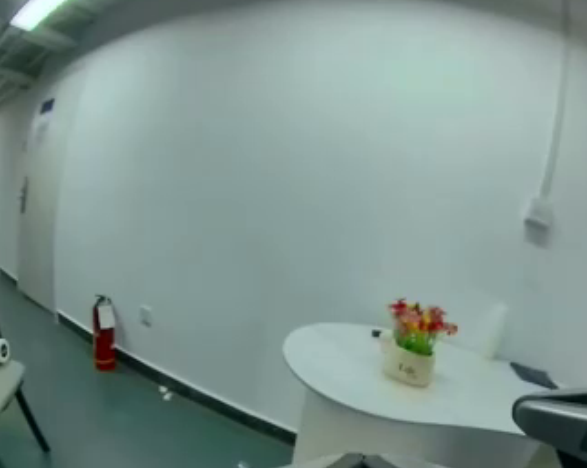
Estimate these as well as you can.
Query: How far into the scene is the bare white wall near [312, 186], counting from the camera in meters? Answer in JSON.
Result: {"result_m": 1.161}
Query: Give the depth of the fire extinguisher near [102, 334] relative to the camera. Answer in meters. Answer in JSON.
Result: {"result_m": 1.527}
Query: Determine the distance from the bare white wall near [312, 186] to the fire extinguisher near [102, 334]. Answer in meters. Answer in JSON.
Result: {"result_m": 1.509}
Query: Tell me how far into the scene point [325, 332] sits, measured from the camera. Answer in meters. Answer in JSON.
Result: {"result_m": 0.801}
